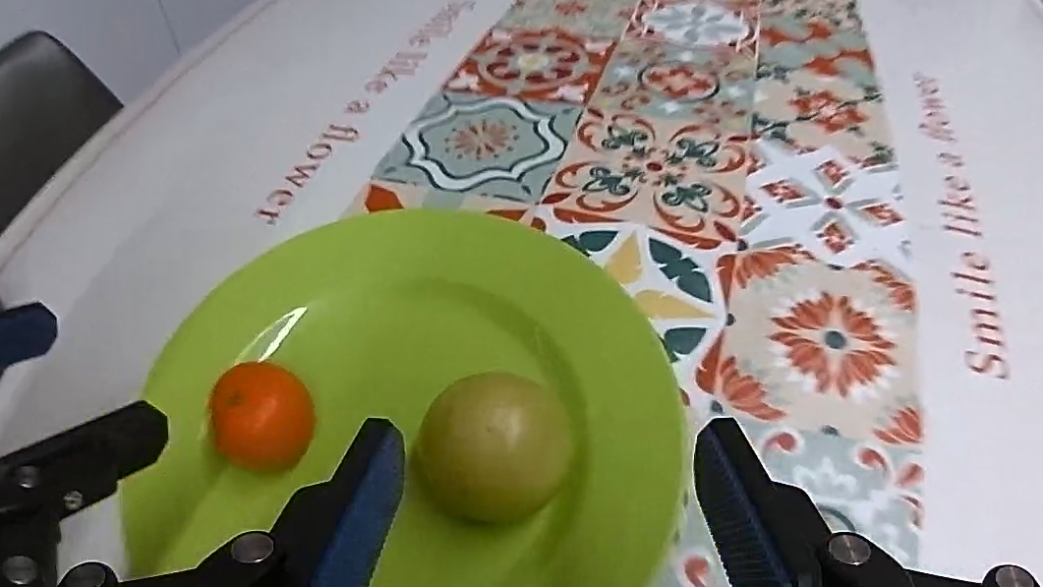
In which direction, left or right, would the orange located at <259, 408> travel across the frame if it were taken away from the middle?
Left.
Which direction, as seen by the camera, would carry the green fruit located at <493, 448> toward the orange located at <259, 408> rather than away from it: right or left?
Left.
